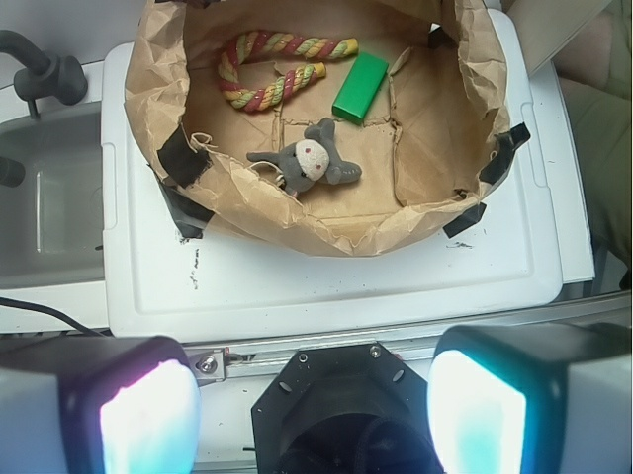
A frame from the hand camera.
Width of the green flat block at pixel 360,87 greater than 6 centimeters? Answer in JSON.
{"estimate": false}

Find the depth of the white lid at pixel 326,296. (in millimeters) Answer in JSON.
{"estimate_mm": 282}

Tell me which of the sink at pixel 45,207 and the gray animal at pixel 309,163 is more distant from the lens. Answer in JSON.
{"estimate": "sink"}

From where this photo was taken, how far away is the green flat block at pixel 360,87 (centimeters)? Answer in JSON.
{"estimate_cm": 28.5}

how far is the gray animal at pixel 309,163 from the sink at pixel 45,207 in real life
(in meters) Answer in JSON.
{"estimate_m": 0.284}

